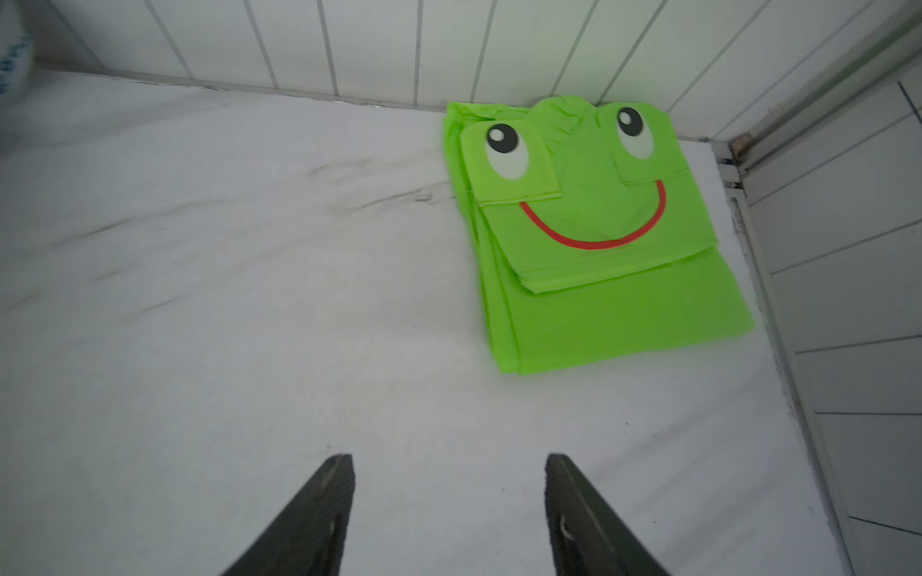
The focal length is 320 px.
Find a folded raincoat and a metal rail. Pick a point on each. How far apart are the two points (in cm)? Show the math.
Folded raincoat: at (593, 238), depth ≈ 27.9 cm
Metal rail: at (768, 279), depth ≈ 34.5 cm
Gap across the image ≈ 21.9 cm
Depth gap = 34.5 − 27.9 = 6.6 cm
Distance = √(gap across the image² + depth gap²) = √(21.9² + 6.6²) = 22.9 cm
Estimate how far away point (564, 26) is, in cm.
26.7
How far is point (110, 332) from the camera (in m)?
0.217
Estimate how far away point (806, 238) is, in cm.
33.8
